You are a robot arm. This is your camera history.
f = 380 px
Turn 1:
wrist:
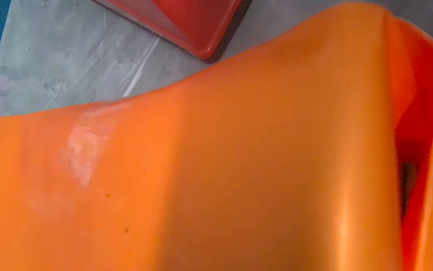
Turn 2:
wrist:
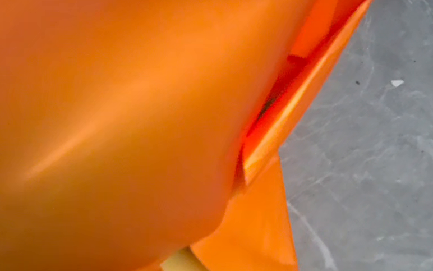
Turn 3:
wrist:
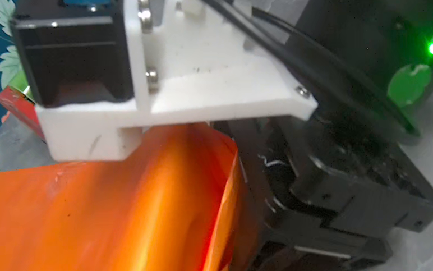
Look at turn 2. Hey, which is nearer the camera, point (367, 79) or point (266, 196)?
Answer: point (266, 196)
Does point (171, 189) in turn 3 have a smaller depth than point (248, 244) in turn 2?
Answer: no
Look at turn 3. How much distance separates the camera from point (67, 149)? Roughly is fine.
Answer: 13cm
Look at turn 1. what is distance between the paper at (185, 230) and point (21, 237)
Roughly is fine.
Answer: 7cm
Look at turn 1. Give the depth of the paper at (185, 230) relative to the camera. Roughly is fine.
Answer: 9cm
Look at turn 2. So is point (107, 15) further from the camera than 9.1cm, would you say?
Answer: no
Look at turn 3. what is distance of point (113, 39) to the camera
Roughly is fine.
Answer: 12cm
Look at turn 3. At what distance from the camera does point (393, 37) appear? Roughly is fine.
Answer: 12cm
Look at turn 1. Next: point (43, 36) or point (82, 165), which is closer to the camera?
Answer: point (82, 165)
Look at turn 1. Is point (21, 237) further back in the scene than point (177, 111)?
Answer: yes
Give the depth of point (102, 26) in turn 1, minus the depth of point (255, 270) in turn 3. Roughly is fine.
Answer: 14cm
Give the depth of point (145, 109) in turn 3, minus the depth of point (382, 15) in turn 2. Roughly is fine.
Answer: -8cm
